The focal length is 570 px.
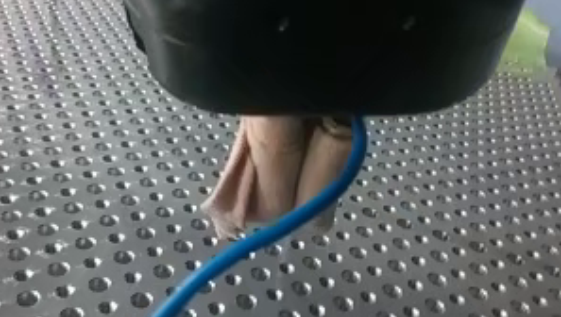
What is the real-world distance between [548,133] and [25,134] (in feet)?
1.323

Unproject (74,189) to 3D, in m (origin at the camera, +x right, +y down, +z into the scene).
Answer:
(-0.109, 0.016, 0.300)

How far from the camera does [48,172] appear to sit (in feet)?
1.013

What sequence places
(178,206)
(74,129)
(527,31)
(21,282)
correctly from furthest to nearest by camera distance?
(527,31) → (74,129) → (178,206) → (21,282)

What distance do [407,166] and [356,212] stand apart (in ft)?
0.251

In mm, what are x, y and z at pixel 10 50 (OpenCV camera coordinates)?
(-207, -83, 436)

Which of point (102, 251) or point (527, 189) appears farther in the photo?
point (527, 189)

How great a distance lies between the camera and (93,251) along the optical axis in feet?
0.858

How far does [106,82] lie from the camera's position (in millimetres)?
417

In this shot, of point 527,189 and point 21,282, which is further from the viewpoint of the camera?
point 527,189

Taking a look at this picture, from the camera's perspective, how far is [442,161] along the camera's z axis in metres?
0.406

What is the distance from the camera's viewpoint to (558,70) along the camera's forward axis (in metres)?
0.645

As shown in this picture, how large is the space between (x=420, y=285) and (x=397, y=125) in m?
0.180

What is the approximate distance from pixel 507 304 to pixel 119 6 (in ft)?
1.479

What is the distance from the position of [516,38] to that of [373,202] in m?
0.425

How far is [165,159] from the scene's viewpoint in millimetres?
342

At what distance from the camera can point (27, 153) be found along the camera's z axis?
32.4 cm

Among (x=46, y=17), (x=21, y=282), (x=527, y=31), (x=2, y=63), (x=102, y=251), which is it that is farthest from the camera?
(x=527, y=31)

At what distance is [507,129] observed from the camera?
1.569 ft

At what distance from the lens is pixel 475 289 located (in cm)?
29.1

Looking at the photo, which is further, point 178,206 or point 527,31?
point 527,31

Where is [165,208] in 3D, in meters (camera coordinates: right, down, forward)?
(-0.061, 0.026, 0.301)

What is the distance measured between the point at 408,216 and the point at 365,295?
77 millimetres
